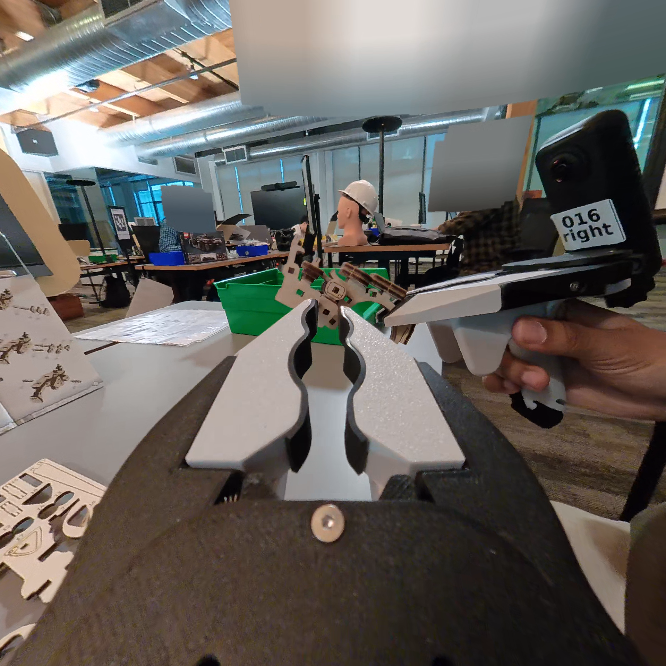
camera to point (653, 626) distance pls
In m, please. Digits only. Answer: 0.14
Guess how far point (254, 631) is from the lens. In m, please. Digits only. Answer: 0.04
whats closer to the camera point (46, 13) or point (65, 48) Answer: point (65, 48)
